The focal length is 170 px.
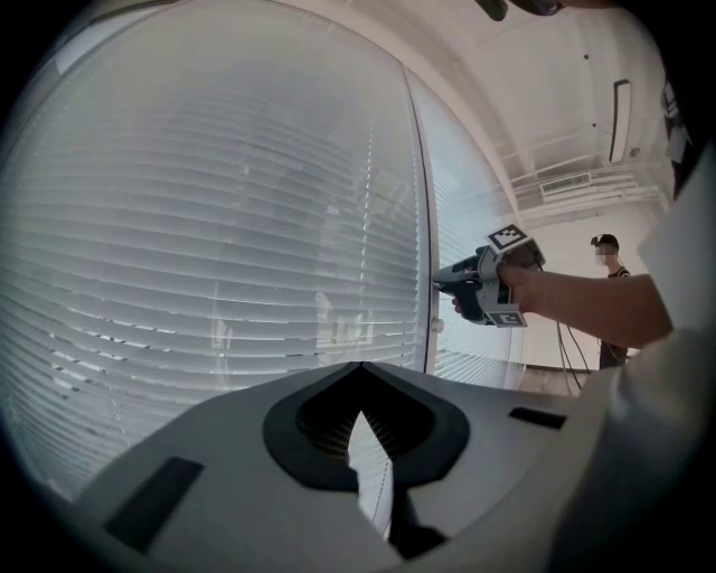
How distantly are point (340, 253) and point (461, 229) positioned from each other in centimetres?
45.1

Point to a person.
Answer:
(611, 297)

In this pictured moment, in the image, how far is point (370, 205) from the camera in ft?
0.933

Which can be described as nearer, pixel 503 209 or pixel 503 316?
pixel 503 316

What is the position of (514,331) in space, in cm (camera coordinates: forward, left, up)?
(95.1, -112.9, -34.0)

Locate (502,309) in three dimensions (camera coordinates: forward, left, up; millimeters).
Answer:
(188, -195, -33)

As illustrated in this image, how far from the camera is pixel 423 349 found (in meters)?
0.335

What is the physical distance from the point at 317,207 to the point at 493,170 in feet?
5.933

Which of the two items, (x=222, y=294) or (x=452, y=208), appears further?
(x=452, y=208)

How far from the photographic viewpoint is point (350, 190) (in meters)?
0.262

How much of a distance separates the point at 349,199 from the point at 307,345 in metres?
0.232

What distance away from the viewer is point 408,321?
0.318 metres

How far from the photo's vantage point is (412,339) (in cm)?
32.1

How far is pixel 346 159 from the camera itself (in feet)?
0.854

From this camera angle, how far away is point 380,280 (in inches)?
11.24

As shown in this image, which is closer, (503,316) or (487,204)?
(503,316)

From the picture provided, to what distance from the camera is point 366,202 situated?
0.918 feet

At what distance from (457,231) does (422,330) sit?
335mm
